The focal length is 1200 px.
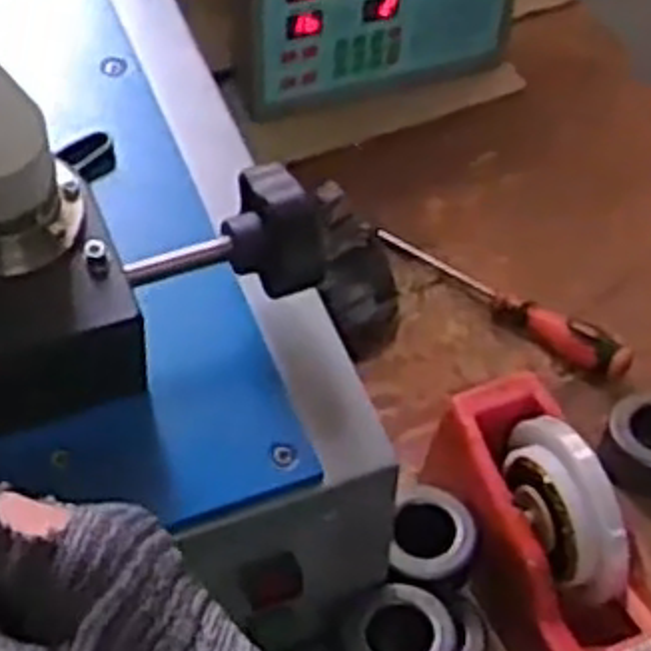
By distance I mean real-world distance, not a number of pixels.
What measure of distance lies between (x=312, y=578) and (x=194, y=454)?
0.106m

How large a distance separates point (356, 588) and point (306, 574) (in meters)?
0.033

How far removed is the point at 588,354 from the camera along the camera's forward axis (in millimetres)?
803

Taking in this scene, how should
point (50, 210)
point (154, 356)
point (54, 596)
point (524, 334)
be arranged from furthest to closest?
point (524, 334)
point (154, 356)
point (50, 210)
point (54, 596)

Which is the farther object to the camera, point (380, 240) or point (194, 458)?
point (380, 240)

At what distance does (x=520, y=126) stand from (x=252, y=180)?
48.7cm

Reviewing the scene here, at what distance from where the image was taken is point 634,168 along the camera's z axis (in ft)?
3.148

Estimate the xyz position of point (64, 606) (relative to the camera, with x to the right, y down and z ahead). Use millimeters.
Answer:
(-70, 76, 317)

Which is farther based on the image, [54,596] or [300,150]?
[300,150]

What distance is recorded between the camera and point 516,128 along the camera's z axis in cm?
100.1

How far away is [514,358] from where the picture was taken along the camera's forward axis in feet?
2.799

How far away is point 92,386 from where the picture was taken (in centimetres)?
56.9

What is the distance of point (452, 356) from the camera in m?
0.833

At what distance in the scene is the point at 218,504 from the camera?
549 millimetres

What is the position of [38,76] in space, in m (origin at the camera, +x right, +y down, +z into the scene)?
(-0.162, -0.140, 0.678)

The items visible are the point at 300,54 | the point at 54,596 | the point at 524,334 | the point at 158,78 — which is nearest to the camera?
the point at 54,596

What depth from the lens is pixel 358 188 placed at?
0.967 meters

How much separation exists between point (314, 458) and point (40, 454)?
129 millimetres

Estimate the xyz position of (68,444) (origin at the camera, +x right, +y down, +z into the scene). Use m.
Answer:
(-0.122, 0.057, 0.560)

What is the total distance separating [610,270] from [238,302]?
0.419m

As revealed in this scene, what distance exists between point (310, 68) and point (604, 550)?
47.6 cm

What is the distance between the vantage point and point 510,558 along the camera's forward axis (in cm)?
67.2
